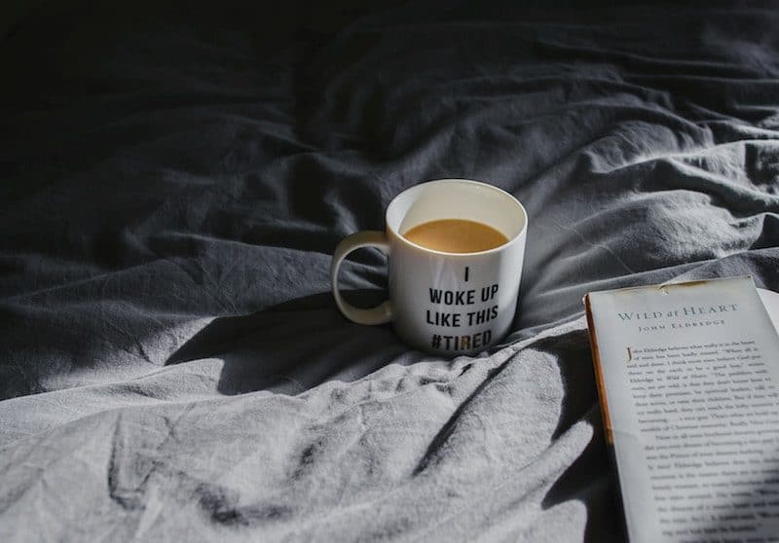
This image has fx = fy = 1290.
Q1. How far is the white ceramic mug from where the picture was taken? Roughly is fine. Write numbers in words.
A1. seven hundred thirty-six millimetres

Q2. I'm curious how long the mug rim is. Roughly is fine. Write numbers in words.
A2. eighty-two millimetres

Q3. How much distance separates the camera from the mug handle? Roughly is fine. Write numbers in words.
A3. seven hundred seventy-four millimetres

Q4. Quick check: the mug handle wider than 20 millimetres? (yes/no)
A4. yes

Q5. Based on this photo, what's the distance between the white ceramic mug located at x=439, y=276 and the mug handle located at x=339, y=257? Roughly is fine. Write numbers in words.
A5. seventy-one millimetres

